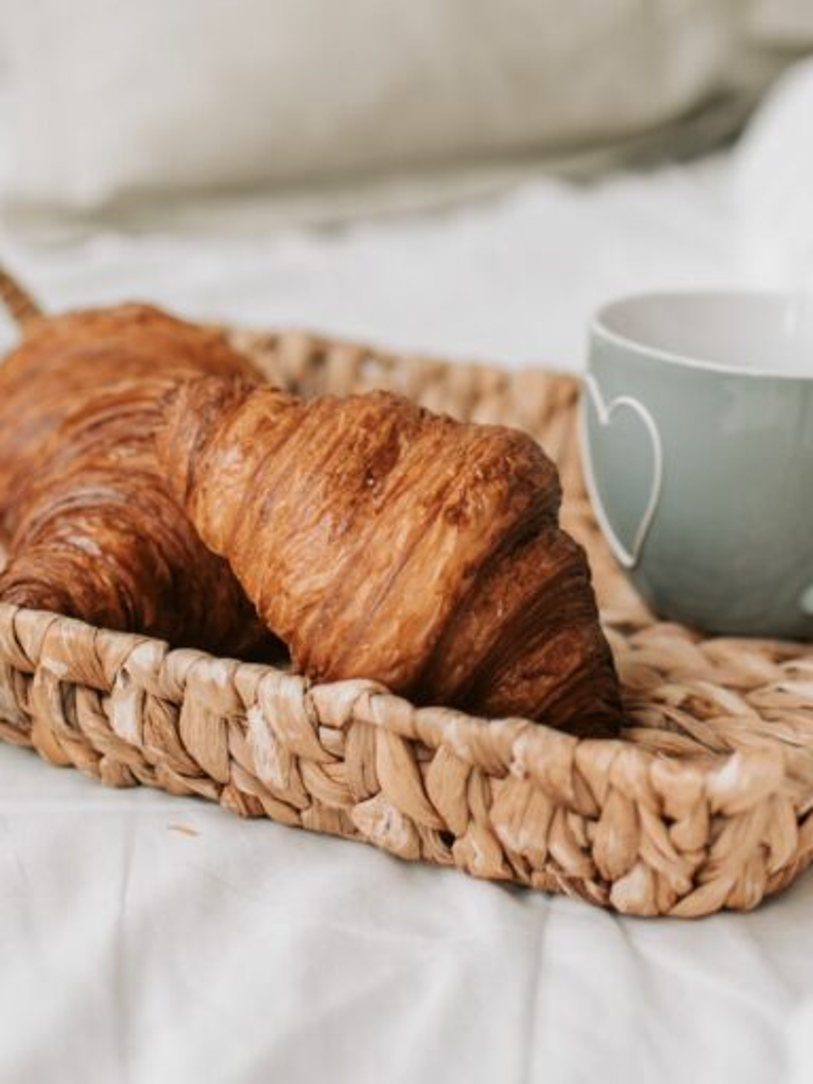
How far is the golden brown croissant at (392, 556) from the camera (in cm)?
43.7
